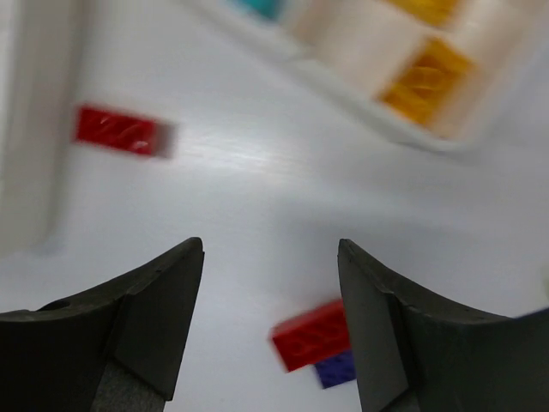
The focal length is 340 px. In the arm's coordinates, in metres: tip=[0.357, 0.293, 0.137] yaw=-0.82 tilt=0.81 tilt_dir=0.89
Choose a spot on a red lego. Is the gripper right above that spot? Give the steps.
Red lego: pixel (313, 336)
Spot straight below the gripper: (297, 217)
Error right in the image ≈ 0.014 m
Error up in the image ≈ -0.089 m
Image right, in the arm's axes = (cos(yaw), sin(yaw)) = (cos(-0.82), sin(-0.82)) = (0.682, -0.731)
Image up, in the arm's axes = (-sin(yaw), cos(yaw)) = (0.731, 0.682)
Move = error right × image right + error up × image up = 0.014 × (0.682, -0.731) + (-0.089) × (0.731, 0.682) = (-0.056, -0.071) m
Goal = tip + move = (0.357, 0.293) + (-0.056, -0.071) = (0.301, 0.222) m
Distance to move = √((-0.056)² + (-0.071)²) = 0.090 m
Lined up (within 0.02 m)? 0.090 ≥ 0.02, so no
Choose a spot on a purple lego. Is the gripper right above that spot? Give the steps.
Purple lego: pixel (336, 371)
Spot straight below the gripper: (297, 217)
Error right in the image ≈ 0.032 m
Error up in the image ≈ -0.121 m
Image right, in the arm's axes = (cos(yaw), sin(yaw)) = (cos(-0.82), sin(-0.82)) = (0.682, -0.731)
Image up, in the arm's axes = (-sin(yaw), cos(yaw)) = (0.731, 0.682)
Move = error right × image right + error up × image up = 0.032 × (0.682, -0.731) + (-0.121) × (0.731, 0.682) = (-0.067, -0.106) m
Goal = tip + move = (0.357, 0.293) + (-0.067, -0.106) = (0.290, 0.187) m
Distance to move = √((-0.067)² + (-0.106)²) = 0.125 m
Lined up (within 0.02 m)? 0.125 ≥ 0.02, so no
